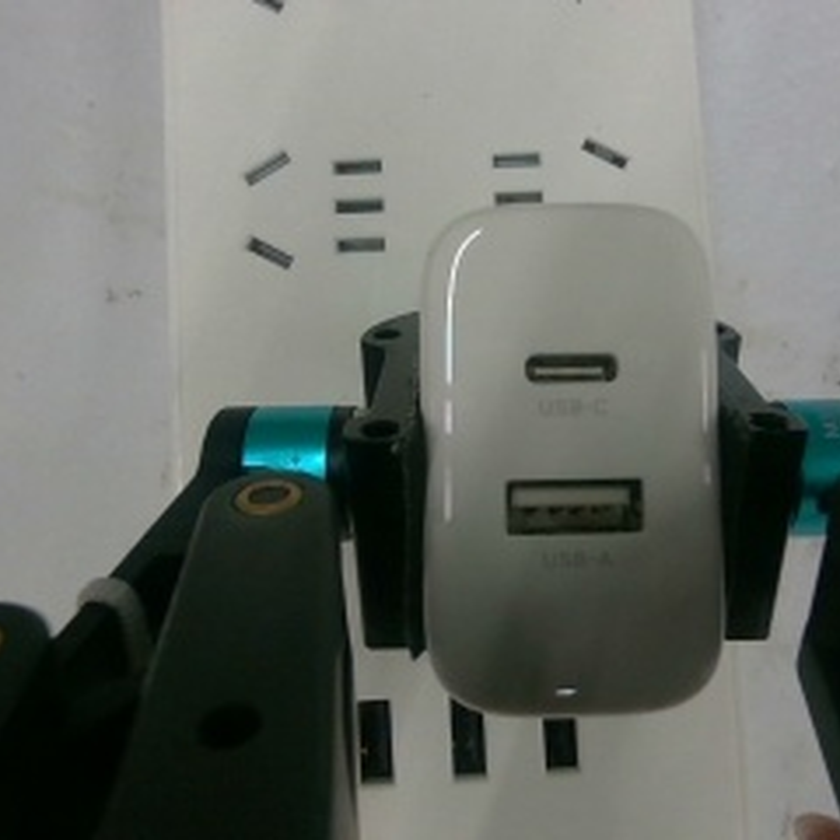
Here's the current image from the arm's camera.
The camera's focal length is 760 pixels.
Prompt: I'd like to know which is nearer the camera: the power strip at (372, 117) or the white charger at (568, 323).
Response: white charger

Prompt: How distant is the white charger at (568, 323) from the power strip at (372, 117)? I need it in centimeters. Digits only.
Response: 5.6

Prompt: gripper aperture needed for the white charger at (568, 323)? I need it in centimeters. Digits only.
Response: 3.2

